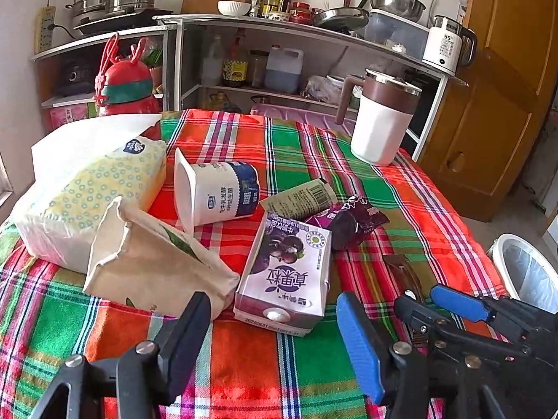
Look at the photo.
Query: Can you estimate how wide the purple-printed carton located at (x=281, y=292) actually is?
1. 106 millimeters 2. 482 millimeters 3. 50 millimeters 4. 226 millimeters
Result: 3.
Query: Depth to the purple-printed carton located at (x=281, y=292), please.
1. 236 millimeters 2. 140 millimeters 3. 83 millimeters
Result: 2.
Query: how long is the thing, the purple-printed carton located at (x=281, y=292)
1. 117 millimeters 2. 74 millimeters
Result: 2.
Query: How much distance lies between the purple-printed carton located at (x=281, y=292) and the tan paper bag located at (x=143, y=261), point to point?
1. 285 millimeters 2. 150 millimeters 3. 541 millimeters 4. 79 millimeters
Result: 4.
